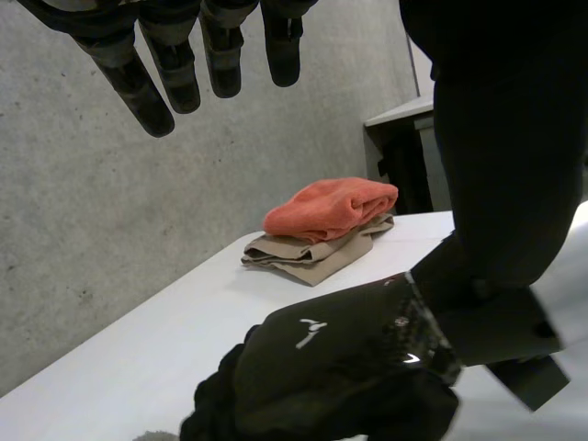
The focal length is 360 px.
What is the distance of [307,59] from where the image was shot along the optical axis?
1218 millimetres

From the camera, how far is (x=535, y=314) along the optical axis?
0.148 m

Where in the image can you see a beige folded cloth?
(312,253)

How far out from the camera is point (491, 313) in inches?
5.95

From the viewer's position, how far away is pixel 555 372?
0.565 feet

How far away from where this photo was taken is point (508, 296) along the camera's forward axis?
149mm

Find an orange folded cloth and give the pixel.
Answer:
(333, 206)

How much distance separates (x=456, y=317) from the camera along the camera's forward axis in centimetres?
15.4

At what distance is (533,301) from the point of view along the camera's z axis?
14.7cm
